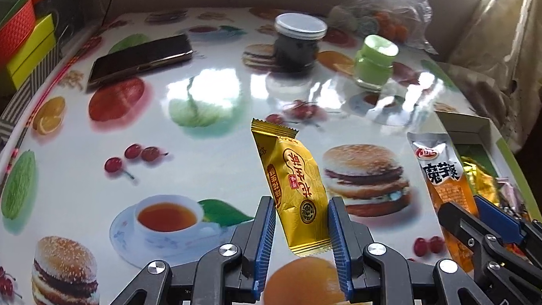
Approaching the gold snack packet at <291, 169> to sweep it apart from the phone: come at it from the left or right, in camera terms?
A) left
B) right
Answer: A)
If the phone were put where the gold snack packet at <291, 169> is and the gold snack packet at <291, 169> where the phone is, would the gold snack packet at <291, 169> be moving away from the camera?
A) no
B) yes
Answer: B)
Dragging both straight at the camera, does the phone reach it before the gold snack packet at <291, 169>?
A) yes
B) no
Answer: B)
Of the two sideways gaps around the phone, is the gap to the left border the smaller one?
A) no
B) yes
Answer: B)
